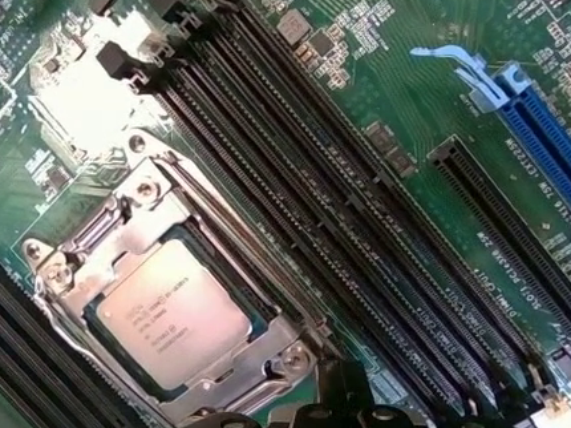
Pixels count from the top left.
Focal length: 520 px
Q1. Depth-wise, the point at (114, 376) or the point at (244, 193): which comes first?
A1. the point at (244, 193)

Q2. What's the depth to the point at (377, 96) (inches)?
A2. about 5.6 in

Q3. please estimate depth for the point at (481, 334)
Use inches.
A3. about 5.8 in

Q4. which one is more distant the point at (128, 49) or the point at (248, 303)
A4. the point at (248, 303)

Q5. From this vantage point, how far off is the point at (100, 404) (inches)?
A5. about 7.3 in

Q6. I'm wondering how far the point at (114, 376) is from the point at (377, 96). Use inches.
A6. about 5.0 in

